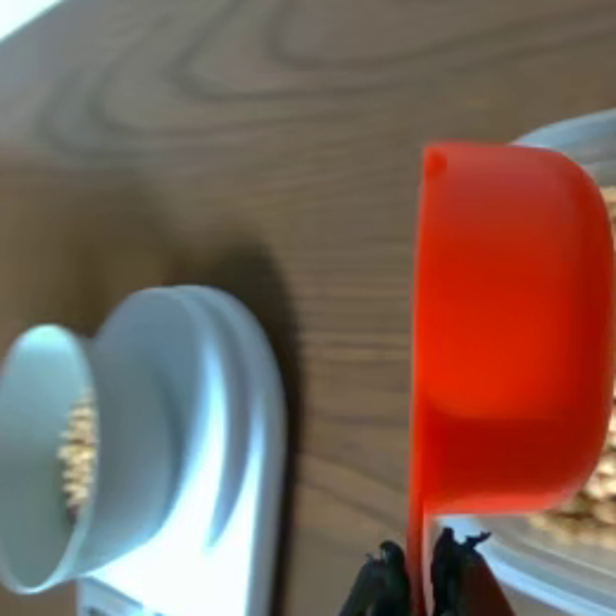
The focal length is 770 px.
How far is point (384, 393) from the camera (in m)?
0.322
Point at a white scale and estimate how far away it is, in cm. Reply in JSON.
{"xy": [174, 607], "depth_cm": 37.1}
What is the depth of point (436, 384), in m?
0.096
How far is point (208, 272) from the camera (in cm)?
42.1
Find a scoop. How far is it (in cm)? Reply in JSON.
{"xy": [517, 248], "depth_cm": 10.1}
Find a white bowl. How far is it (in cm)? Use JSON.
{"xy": [15, 479], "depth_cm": 39.2}
